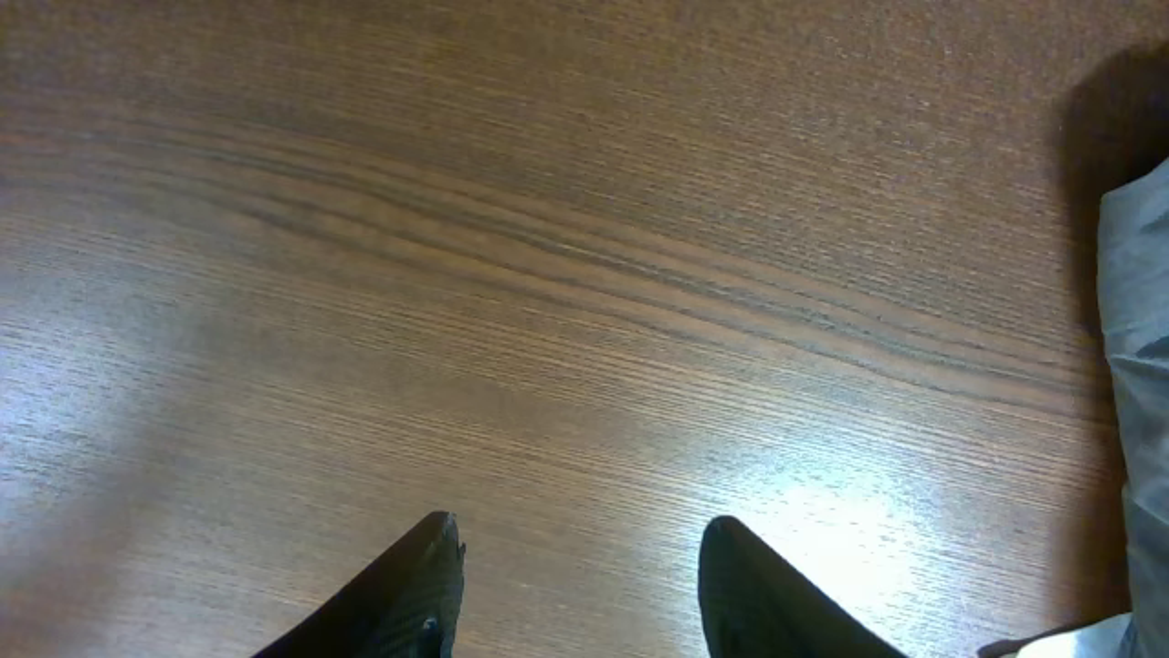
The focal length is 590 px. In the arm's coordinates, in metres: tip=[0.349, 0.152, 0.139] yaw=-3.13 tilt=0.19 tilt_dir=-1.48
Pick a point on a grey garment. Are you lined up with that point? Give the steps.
Grey garment: at (1146, 318)
Going straight down, the gripper lands at: (587, 328)
Offset right in the picture ≈ 0.197 m
Offset up in the picture ≈ 0.012 m
Picture right, in the arm's axes = (cos(yaw), sin(yaw)) = (cos(-3.13), sin(-3.13)) = (-1.000, -0.012)
Picture up, in the arm's axes = (-sin(yaw), cos(yaw)) = (0.012, -1.000)
Move = offset right × picture right + offset up × picture up = 0.197 × (-1.000, -0.012) + 0.012 × (0.012, -1.000) = (-0.197, -0.014) m
New position = tip + move = (0.349, 0.152) + (-0.197, -0.014) = (0.152, 0.138) m
Distance to move = √((-0.197)² + (-0.014)²) = 0.197 m
Lined up (within 0.02 m)? 0.197 ≥ 0.02, so no
